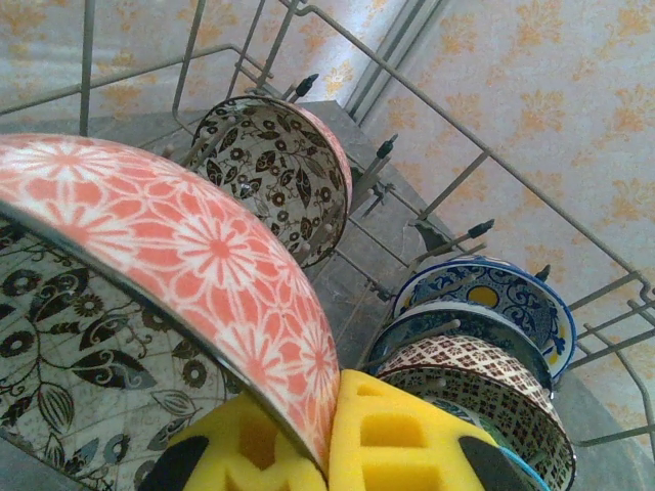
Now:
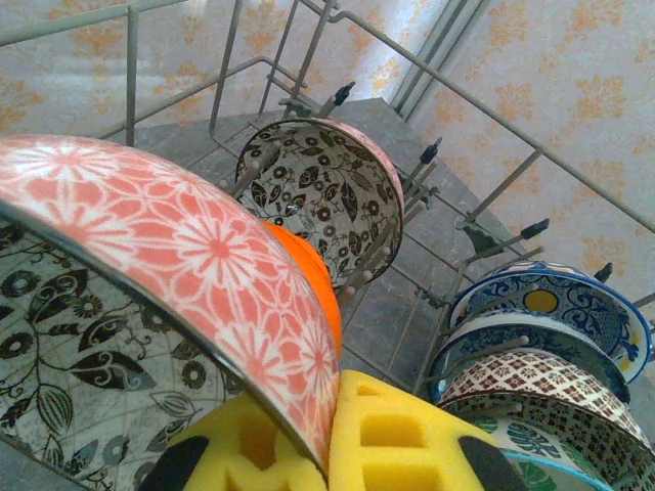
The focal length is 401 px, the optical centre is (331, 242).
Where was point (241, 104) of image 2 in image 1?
[185, 100]
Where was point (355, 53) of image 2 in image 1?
[308, 54]
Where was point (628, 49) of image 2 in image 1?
[567, 67]
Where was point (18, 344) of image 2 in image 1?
moved
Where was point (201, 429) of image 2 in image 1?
on the gripper
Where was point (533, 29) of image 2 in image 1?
[482, 41]
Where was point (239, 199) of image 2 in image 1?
hidden
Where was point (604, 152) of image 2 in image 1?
[545, 164]
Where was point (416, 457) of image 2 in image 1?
on the gripper
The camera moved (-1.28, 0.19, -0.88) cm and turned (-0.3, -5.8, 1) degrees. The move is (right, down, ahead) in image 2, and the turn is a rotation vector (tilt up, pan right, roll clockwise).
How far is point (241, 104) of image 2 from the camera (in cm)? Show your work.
In image 1: (185, 100)
Lens distortion: small
Corrected for the turn = (185, 100) rotated by (0.3, 5.8, -1) degrees = (227, 104)
Parallax in x = 227 - 241 = -14 px
Pixels from centre = 227 - 331 = -104 px
Depth = (focal length * move right - pixels from centre * move ahead) / parallax = (401 * (-1.28) - (-104) * (-0.88)) / (-14) = (-513.28 - 91.52) / (-14) = -604.8 / (-14) = 43.2 cm
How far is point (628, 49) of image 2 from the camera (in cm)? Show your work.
In image 1: (567, 67)
Lens distortion: small
Corrected for the turn = (567, 67) rotated by (0.3, 5.8, -1) degrees = (623, 48)
Parallax in x = 623 - 628 = -5 px, too small to triangulate
Depth by eye ~ 41.3 cm
